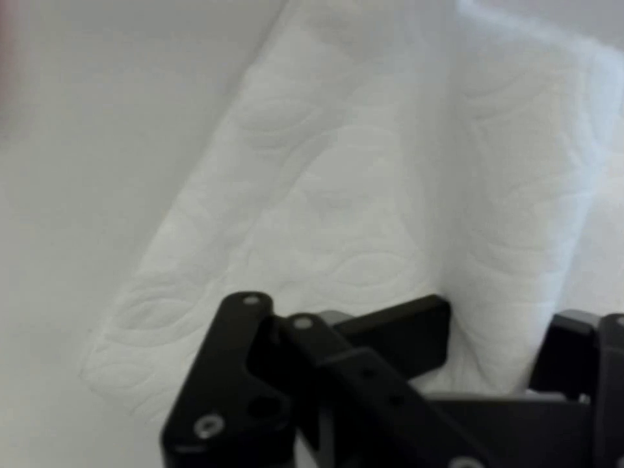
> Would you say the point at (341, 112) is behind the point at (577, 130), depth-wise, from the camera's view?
Yes
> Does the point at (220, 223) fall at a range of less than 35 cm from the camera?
Yes
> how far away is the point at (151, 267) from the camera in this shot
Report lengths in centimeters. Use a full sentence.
The camera sees the point at (151, 267) at a depth of 16.8 cm.
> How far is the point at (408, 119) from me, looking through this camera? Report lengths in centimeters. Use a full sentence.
In camera coordinates, the point at (408, 119) has a depth of 15.5 cm.
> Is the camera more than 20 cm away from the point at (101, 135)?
No
